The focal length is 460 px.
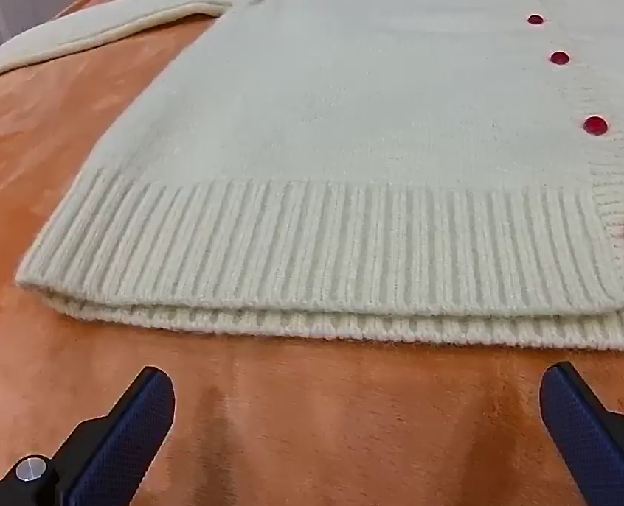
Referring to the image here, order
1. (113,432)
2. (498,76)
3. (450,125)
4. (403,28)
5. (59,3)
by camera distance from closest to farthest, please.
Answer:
1. (113,432)
2. (450,125)
3. (498,76)
4. (403,28)
5. (59,3)

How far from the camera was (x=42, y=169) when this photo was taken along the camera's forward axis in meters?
0.22

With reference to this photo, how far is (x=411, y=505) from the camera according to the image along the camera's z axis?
100 millimetres

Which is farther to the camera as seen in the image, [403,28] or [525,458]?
[403,28]

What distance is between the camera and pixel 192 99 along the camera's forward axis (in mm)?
227

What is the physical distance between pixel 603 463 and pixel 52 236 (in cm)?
17.8

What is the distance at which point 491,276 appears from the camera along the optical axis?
0.13m

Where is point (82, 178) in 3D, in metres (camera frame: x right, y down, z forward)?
(-0.097, -0.030, 0.172)

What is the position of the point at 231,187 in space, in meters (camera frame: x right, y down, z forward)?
(-0.032, -0.025, 0.176)

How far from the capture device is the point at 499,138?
18.3cm

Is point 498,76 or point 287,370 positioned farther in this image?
point 498,76

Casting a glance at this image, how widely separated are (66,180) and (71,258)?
0.09m

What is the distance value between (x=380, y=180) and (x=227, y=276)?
6.9 cm

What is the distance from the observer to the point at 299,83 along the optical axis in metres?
0.23

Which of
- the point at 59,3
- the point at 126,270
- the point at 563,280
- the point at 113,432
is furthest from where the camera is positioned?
the point at 59,3

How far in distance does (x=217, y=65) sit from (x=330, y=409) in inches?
8.44

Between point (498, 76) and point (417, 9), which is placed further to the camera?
point (417, 9)

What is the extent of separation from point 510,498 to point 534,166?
0.419ft

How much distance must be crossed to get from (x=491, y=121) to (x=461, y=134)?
0.063 feet

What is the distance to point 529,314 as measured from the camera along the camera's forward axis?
123mm

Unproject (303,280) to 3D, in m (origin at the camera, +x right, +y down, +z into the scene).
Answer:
(-0.003, 0.008, 0.141)

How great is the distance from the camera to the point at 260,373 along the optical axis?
0.431 ft

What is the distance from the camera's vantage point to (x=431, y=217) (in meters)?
0.15
